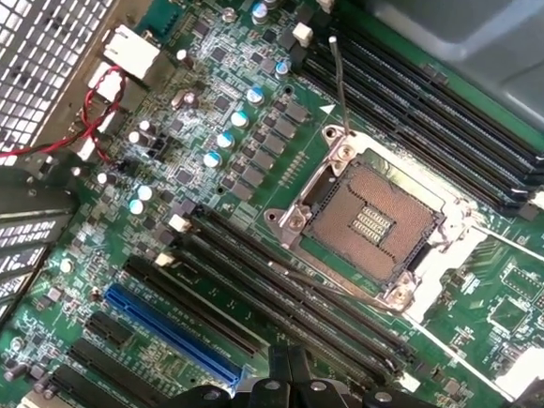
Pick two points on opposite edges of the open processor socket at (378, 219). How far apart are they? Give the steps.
Physical size: about 6.7 cm
Edge pixels: (348, 265), (416, 163)
Size in pixels = sqrt((416 - 348)^2 + (265 - 163)^2) = 123 px
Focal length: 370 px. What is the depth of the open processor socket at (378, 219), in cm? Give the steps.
Distance = focal length * physical size / size in pixels = 370 * 6.7 / 123 = 20.2 cm
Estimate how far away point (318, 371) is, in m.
0.21
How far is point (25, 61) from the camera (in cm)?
14.5
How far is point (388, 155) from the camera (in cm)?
20.1
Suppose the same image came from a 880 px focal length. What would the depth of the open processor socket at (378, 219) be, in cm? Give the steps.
Distance = focal length * physical size / size in pixels = 880 * 6.7 / 123 = 47.9 cm
